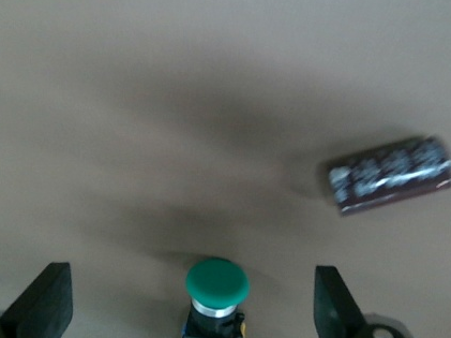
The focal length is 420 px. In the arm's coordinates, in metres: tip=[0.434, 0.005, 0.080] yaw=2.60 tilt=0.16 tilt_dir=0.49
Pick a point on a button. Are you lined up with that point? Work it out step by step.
Button: pixel (215, 290)
Going straight down, the gripper lands at: (216, 186)
Error right in the picture ≈ 0.000 m
Error up in the picture ≈ -0.054 m
Picture right, in the arm's axes = (cos(yaw), sin(yaw)) = (cos(2.60), sin(2.60)) = (-0.857, 0.516)
Picture up, in the arm's axes = (-sin(yaw), cos(yaw)) = (-0.516, -0.857)
Move = error right · picture right + error up · picture up = 0.000 · (-0.857, 0.516) + (-0.054) · (-0.516, -0.857) = (0.028, 0.046) m
Goal = tip + move = (0.434, 0.005) + (0.028, 0.046) = (0.462, 0.051) m
Length of the move = √(0.028² + 0.046²) = 0.054 m
Lined up (within 0.02 m)? 0.054 ≥ 0.02, so no
